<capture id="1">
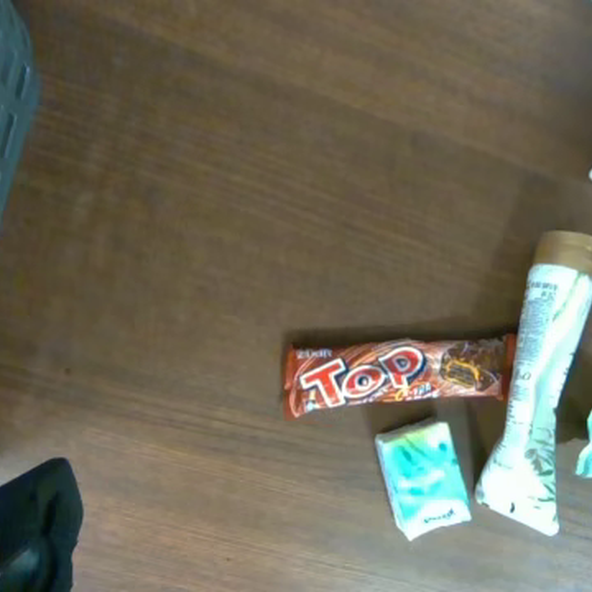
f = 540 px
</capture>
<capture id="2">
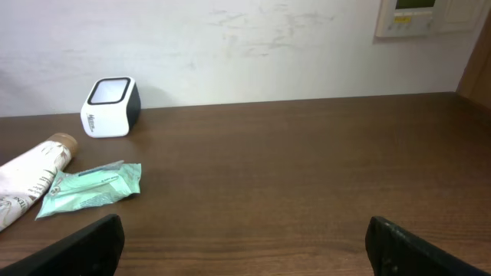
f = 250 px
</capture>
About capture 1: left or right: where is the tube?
right
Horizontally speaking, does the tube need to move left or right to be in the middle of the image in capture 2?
right
